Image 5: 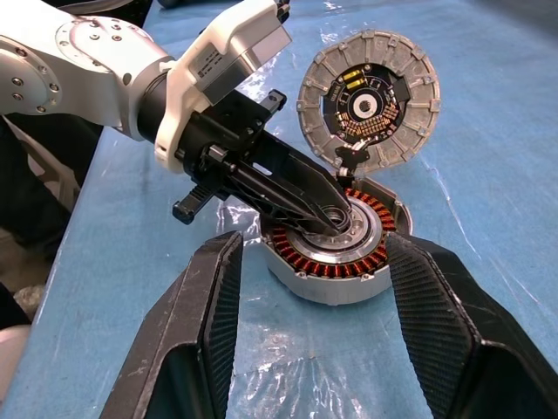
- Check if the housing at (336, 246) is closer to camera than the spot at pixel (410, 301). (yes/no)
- No
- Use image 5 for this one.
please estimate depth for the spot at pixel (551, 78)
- 35.8 centimetres
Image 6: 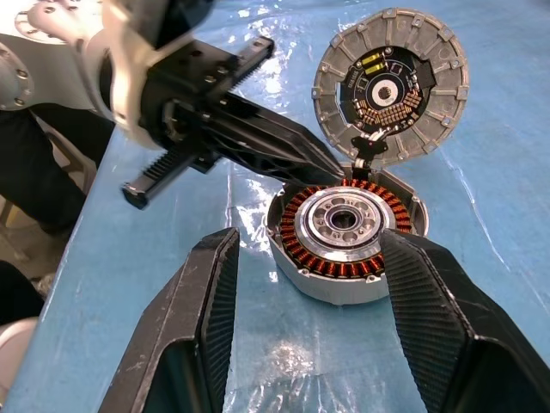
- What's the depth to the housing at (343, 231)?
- 19.5 centimetres
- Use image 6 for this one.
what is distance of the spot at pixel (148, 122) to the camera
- 17.2 centimetres
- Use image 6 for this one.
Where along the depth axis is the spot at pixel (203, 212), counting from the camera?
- 26.1 centimetres
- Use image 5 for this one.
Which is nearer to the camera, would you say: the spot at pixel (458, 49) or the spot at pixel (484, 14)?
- The spot at pixel (458, 49)
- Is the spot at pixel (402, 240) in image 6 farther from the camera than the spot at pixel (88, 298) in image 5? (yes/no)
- No
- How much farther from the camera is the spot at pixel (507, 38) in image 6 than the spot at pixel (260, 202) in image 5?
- 18.5 centimetres
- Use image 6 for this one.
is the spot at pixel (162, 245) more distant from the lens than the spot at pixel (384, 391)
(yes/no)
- Yes
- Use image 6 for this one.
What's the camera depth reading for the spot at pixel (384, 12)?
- 19.5 centimetres
